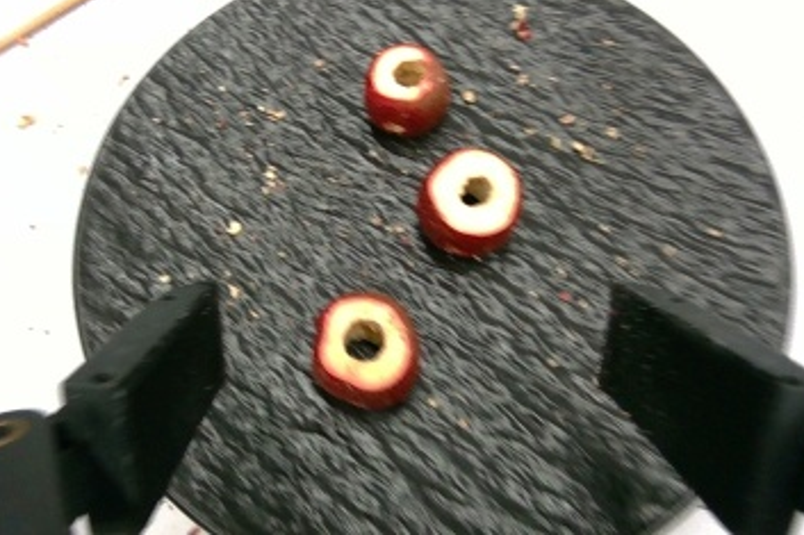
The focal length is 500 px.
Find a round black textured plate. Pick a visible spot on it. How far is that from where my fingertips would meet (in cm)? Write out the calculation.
Where the fingertips would meet: pixel (407, 290), depth ≈ 11.2 cm
Round black textured plate: pixel (511, 454), depth ≈ 12.9 cm
Ahead = object depth - fingertip depth = 12.9 - 11.2 = 1.7 cm
Right of the fingertips ≈ 2.9 cm
Down from the fingertips ≈ 4.4 cm
Distance = √(ahead² + right² + down²) = √(1.7² + 2.9² + 4.4²) = 5.5 cm
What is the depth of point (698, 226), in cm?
14.5
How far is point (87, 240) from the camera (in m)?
0.15
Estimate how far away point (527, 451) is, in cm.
12.9
